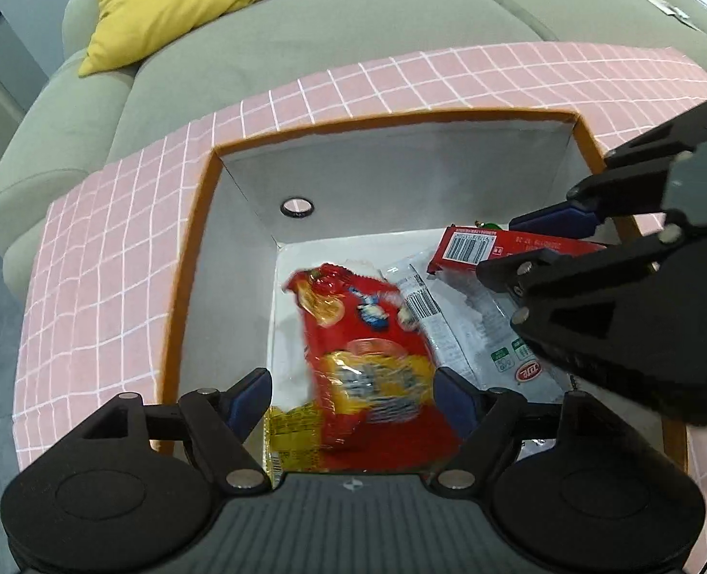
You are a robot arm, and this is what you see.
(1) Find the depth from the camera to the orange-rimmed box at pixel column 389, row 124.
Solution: 17.4 cm
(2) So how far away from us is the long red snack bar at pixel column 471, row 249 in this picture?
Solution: 17.7 cm
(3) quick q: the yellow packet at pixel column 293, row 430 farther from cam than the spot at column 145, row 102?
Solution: No
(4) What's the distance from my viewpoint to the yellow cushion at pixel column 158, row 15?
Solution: 49.0 cm
